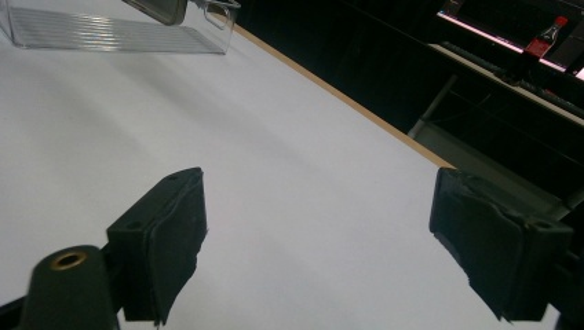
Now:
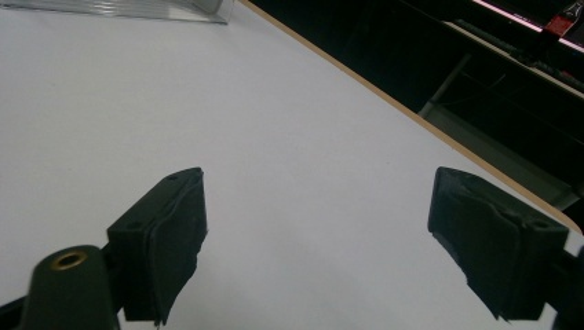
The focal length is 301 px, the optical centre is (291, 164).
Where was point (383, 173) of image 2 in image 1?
[371, 192]
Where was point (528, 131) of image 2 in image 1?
[517, 146]
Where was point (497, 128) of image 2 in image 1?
[487, 144]
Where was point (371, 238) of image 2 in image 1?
[359, 253]
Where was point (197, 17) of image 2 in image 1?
[196, 48]
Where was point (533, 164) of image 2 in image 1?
[524, 178]
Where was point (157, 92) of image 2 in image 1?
[162, 122]
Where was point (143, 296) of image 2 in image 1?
on the gripper
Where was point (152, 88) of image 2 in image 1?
[157, 118]
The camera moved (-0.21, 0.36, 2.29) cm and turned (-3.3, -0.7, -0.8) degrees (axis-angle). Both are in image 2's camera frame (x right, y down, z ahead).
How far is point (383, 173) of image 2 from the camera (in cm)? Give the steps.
Match in image 1: (371, 192)
Lens distortion: small
Corrected for the turn = (371, 192) rotated by (3.3, 0.7, 0.8) degrees = (374, 176)
Disparity in x = 374 - 383 = -9 px, too small to triangulate
Depth by eye ≈ 28.8 cm
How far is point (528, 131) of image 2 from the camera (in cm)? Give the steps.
Match in image 1: (517, 146)
Lens distortion: small
Corrected for the turn = (517, 146) rotated by (3.3, 0.7, 0.8) degrees = (524, 132)
Disparity in x = 524 - 528 = -4 px, too small to triangulate
Depth by eye ≈ 148.0 cm
